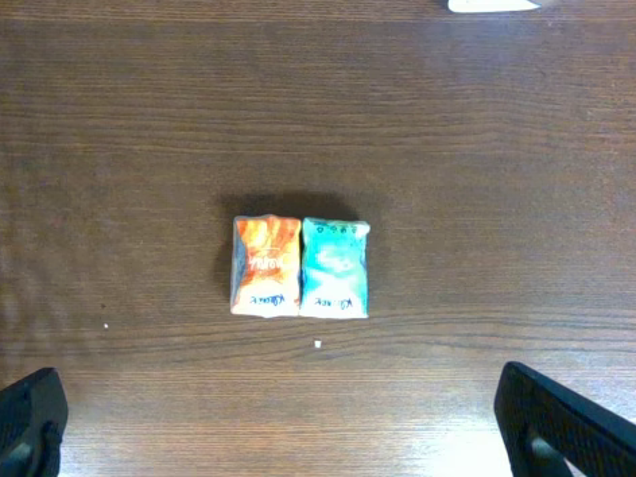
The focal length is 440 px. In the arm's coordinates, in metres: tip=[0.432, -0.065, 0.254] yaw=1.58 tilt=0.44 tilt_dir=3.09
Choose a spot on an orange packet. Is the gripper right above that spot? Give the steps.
Orange packet: at (266, 249)
Spot straight below the gripper: (274, 274)
Offset right in the image ≈ -0.007 m
Offset up in the image ≈ 0.019 m
Image right, in the arm's axes = (cos(yaw), sin(yaw)) = (cos(1.58), sin(1.58)) = (-0.009, 1.000)
Image up, in the arm's axes = (-sin(yaw), cos(yaw)) = (-1.000, -0.009)
Move = offset right × image right + offset up × image up = -0.007 × (-0.009, 1.000) + 0.019 × (-1.000, -0.009) = (-0.019, -0.007) m
Goal = tip + move = (0.432, -0.065) + (-0.019, -0.007) = (0.413, -0.072) m
Distance to move = √((-0.019)² + (-0.007)²) = 0.02025 m
Lined up (within 0.02 m)? 0.02025 ≥ 0.02, so no
